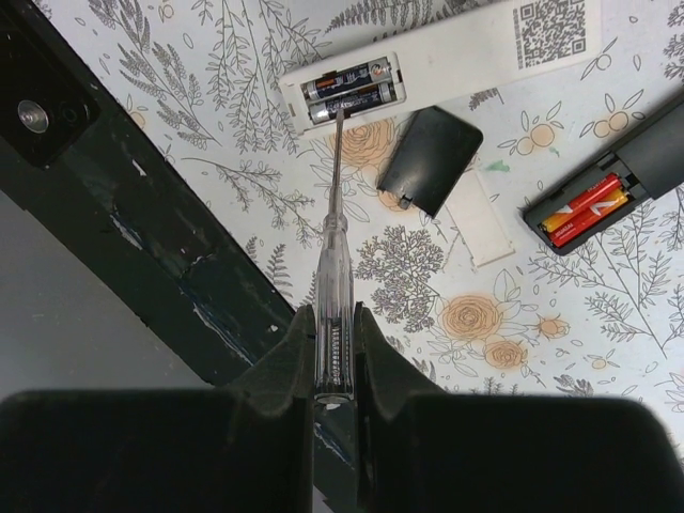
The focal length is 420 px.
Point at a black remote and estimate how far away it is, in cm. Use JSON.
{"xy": [641, 160], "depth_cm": 21.0}
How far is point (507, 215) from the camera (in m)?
0.250
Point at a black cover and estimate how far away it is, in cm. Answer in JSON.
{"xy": [430, 153], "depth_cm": 23.1}
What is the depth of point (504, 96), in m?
0.217
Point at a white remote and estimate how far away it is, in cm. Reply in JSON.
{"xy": [449, 48], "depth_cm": 19.2}
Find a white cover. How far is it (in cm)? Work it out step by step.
Position in the image: (479, 219)
Edges: (458, 228), (494, 210)
Size in the image = sqrt((494 - 458)^2 + (228 - 210)^2) = 40 px
Actual size: about 2.4 cm
Distance from the camera = focal length * actual size / size in the image = 420 * 2.4 / 40 = 25.2 cm
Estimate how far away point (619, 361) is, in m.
0.290
